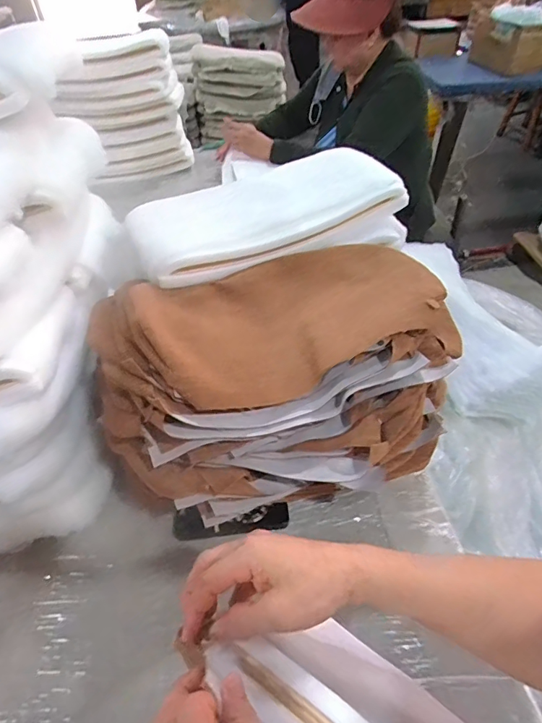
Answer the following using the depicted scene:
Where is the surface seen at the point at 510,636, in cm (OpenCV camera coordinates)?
(18.2, 20.9, 35.0)

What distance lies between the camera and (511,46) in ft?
6.18

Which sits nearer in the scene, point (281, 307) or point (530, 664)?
point (530, 664)

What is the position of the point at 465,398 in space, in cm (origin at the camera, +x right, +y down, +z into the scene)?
(42.9, 8.0, 101.4)

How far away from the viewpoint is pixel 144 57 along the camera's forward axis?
4.034 ft

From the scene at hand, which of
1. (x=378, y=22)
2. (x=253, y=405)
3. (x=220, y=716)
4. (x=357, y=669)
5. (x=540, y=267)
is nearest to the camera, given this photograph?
(x=220, y=716)

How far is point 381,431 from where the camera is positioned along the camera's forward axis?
569 mm

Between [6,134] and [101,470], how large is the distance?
0.46 m

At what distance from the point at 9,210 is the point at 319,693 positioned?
550 millimetres

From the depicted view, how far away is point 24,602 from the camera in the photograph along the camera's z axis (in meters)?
0.63

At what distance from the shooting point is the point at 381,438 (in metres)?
0.56

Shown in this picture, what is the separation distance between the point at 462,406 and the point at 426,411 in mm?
443

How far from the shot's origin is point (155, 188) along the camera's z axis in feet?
4.76

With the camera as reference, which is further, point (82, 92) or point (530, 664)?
point (82, 92)

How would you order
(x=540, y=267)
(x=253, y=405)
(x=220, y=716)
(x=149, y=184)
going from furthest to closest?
(x=540, y=267) > (x=149, y=184) > (x=253, y=405) > (x=220, y=716)

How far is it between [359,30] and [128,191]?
77.5 centimetres

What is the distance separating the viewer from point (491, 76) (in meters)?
2.34

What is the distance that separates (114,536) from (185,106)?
2162 millimetres

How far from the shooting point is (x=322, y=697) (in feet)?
1.18

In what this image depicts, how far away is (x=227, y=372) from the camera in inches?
22.68

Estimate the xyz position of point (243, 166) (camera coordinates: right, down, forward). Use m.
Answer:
(-0.080, -0.574, 1.357)

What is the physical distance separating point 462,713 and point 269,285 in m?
0.59

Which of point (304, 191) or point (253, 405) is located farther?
point (304, 191)
